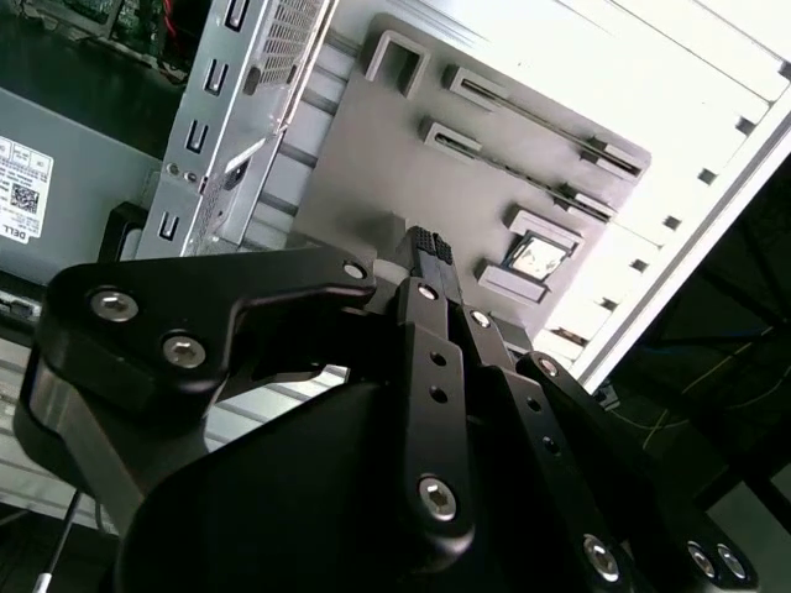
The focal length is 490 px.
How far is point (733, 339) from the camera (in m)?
1.060
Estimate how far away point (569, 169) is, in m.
0.348
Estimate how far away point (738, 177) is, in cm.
36.1
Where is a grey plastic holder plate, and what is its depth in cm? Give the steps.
Position in the image: (383, 167)
Edge pixels: (334, 120), (600, 234)
Size in the image = √((600 - 334)² + (234 - 120)²) = 289 px
Real size ≈ 21.4 cm
Depth = focal length × real size / size in the image = 490 × 21.4 / 289 = 36.3 cm
